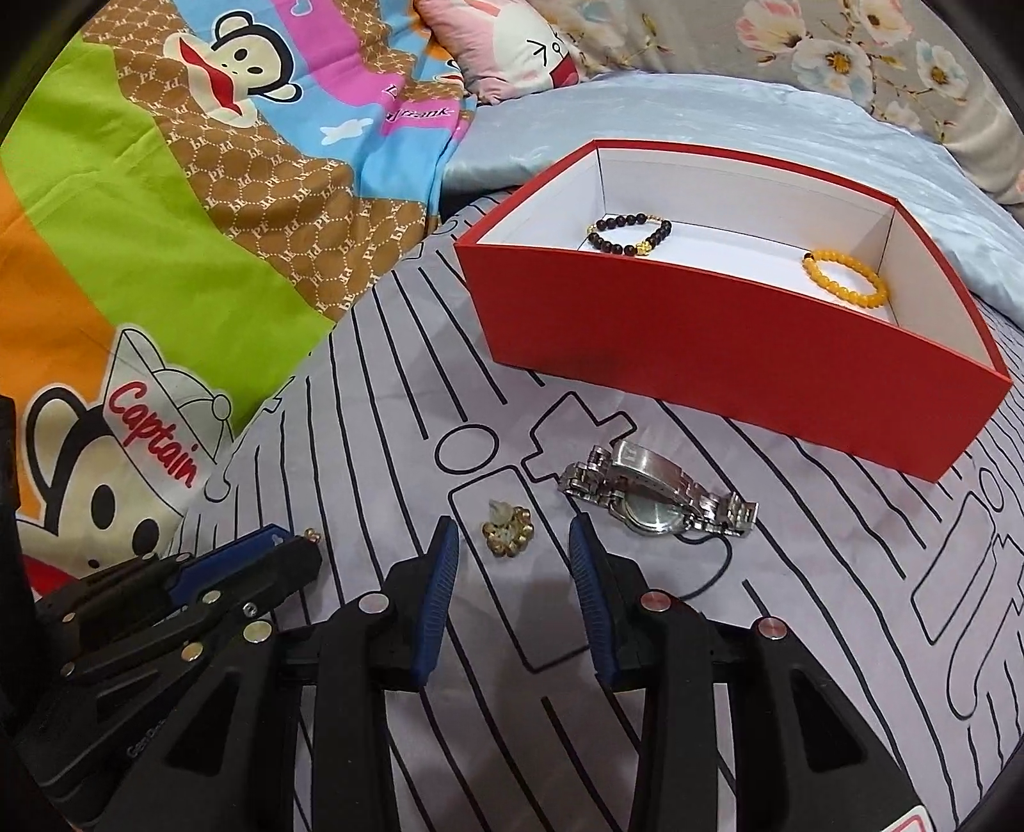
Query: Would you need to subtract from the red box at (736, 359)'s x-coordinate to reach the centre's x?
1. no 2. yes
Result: 2.
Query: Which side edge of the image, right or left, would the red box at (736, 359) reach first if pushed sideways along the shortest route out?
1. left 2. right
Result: 2.
